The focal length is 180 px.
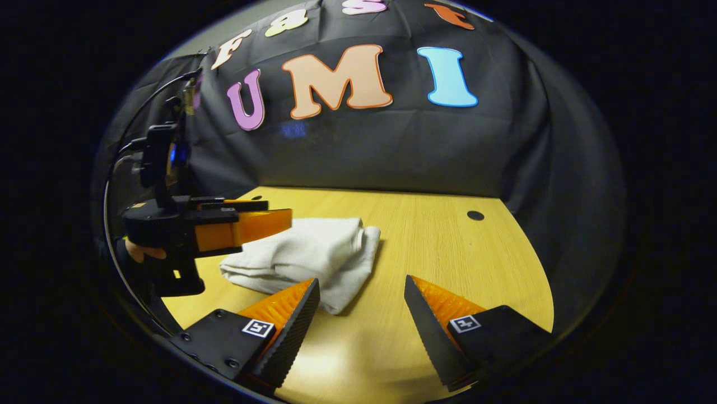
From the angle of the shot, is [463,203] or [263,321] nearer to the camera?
[263,321]

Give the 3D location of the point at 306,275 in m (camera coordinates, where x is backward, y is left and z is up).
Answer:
(-0.265, 0.087, -0.127)

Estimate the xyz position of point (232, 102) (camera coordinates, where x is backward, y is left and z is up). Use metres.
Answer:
(-0.512, 0.566, 0.524)

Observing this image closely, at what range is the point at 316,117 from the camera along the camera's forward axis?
0.54 m

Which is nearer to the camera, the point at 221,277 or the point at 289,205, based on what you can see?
the point at 221,277

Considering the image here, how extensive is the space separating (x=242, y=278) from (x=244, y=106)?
73.3cm

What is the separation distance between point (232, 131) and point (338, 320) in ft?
2.96

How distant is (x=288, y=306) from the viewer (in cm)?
9.7

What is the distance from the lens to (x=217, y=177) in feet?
2.48

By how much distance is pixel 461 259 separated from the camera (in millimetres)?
318

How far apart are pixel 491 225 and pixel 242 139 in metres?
1.01

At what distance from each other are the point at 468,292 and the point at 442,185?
1.425 ft

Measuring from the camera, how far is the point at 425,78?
372 mm

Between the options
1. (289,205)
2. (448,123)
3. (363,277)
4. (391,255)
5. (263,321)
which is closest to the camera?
(263,321)

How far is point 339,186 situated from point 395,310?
55.1cm

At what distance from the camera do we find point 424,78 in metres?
0.37

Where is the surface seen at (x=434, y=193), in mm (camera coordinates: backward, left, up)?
(-610, -274, 52)

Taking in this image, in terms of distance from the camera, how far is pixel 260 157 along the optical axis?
68.9 centimetres

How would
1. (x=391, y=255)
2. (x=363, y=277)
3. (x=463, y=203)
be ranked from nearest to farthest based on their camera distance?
(x=363, y=277), (x=391, y=255), (x=463, y=203)

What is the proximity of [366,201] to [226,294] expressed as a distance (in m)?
0.52

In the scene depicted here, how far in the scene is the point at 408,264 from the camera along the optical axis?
33.6 cm

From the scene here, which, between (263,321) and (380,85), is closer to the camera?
(263,321)

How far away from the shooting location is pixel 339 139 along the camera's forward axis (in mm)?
577
